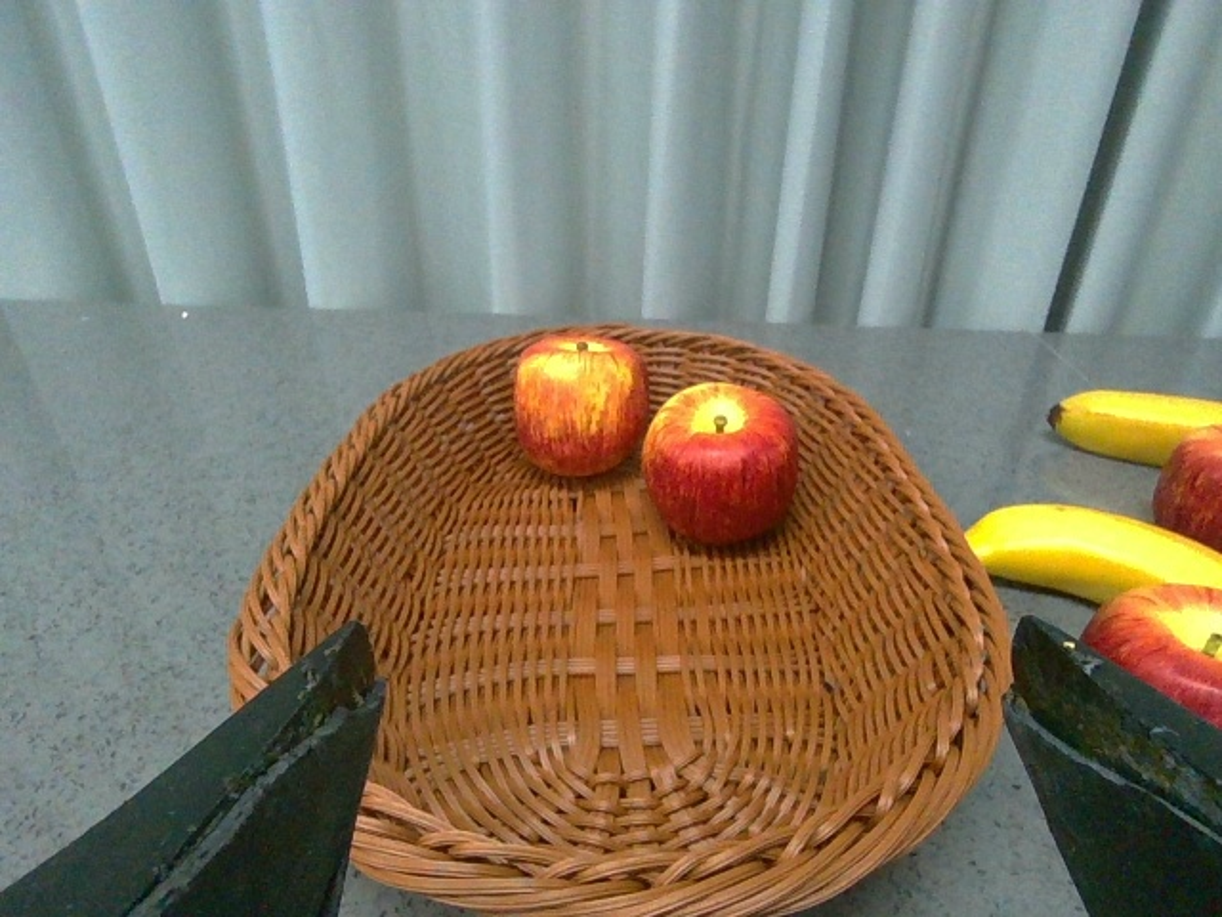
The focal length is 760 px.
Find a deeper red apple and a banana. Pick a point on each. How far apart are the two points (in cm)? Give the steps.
Deeper red apple: at (1190, 478), depth ≈ 35.0 cm
Banana: at (1083, 553), depth ≈ 32.8 cm
Offset in the image plane ≈ 7.1 cm
Depth offset = 35.0 - 32.8 = 2.2 cm
Total distance = √(offset in the image plane² + depth offset²) = √(7.1² + 2.2²) = 7.4 cm
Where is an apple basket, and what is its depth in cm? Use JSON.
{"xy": [642, 721], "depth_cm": 26.5}
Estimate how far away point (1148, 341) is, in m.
0.64
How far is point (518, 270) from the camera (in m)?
0.66
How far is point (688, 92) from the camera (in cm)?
58.8
